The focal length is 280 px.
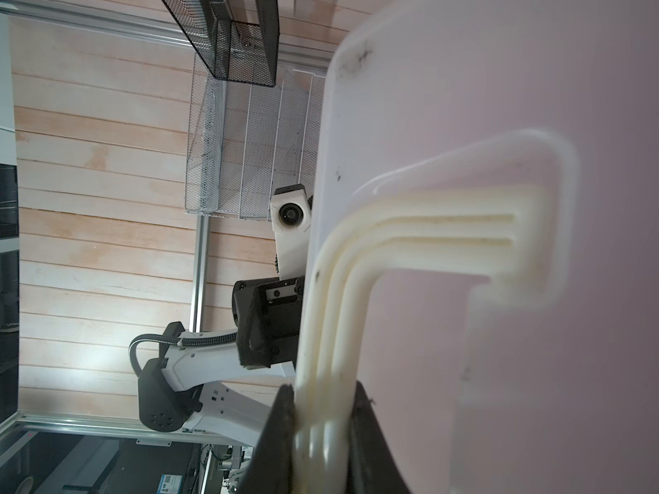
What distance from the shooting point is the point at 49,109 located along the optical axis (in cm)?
65.5

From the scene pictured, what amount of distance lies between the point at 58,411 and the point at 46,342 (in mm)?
200

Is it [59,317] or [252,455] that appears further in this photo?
[59,317]

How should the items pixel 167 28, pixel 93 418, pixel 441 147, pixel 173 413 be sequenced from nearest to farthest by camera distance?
pixel 441 147
pixel 173 413
pixel 167 28
pixel 93 418

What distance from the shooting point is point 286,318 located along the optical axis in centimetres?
26.2

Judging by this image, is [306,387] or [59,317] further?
[59,317]

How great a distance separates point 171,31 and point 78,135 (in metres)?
0.350

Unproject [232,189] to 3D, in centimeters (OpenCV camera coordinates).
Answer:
(-25.1, -13.8, 69.4)

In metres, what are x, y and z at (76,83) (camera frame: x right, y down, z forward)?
(-0.642, -0.389, 0.654)

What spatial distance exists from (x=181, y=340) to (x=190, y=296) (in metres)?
0.425

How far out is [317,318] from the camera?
79 millimetres

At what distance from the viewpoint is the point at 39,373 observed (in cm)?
74.3

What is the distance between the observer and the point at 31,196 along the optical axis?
679 millimetres

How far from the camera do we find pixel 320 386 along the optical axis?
7.9cm

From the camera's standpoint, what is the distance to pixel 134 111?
0.683 metres

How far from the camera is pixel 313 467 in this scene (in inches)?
2.89

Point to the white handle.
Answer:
[407,239]

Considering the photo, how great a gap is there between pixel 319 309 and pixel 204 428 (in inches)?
18.73
